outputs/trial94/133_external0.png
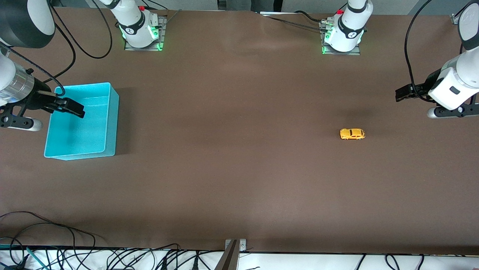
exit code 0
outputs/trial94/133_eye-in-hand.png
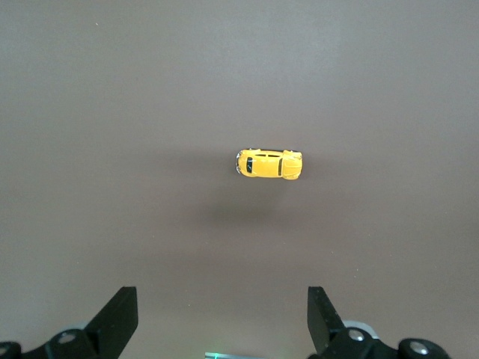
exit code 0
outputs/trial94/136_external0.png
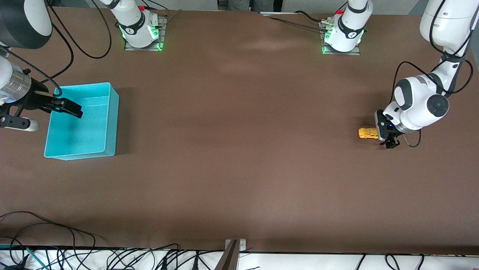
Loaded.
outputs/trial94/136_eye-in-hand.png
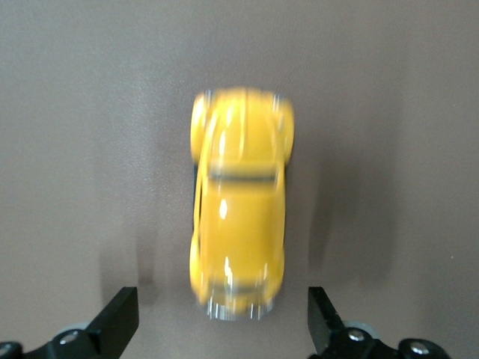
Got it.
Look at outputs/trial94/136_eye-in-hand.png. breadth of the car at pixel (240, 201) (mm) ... 41
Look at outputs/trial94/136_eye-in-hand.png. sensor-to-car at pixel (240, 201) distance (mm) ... 118
